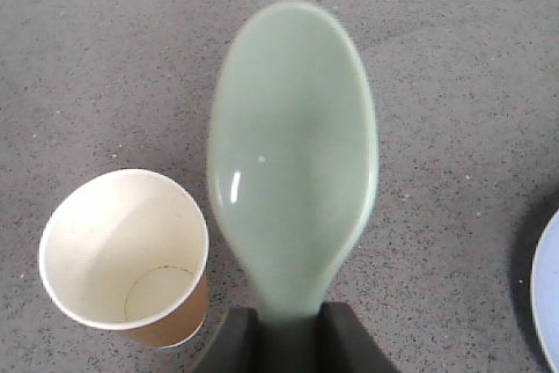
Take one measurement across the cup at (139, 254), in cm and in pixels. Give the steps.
Real size ≈ 9.0 cm
Edges: (46, 224), (205, 276)
Size in the image = sqrt((205 - 46)^2 + (276 - 224)^2) = 167 px
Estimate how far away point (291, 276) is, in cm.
11.8
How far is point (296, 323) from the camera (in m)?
0.113
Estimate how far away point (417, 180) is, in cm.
46.5
